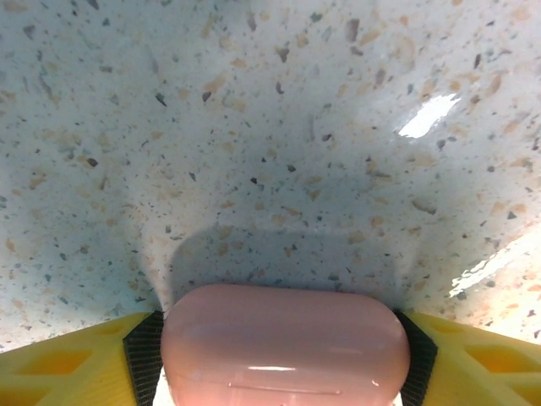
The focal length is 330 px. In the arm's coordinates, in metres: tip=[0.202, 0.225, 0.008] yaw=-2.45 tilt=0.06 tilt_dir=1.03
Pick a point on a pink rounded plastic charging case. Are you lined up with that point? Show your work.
Pink rounded plastic charging case: at (285, 342)
Where the gripper would land: (276, 329)
Gap right in the image ≈ 0.002 m
Gap up in the image ≈ 0.015 m (as if seen from straight overhead; perspective puts the point's pixel below the landing spot)
Image right, in the arm's axes = (cos(yaw), sin(yaw)) = (cos(-2.45), sin(-2.45)) = (-0.770, -0.638)
Image up, in the arm's axes = (-sin(yaw), cos(yaw)) = (0.638, -0.770)
Move = gap right · image right + gap up · image up = 0.002 · (-0.770, -0.638) + 0.015 · (0.638, -0.770) = (0.008, -0.013) m
New position = tip + move = (0.202, 0.225) + (0.008, -0.013) = (0.210, 0.212) m
Distance to move = √(0.008² + (-0.013)²) = 0.015 m
Lined up (within 0.02 m)? 0.015 < 0.02, so yes
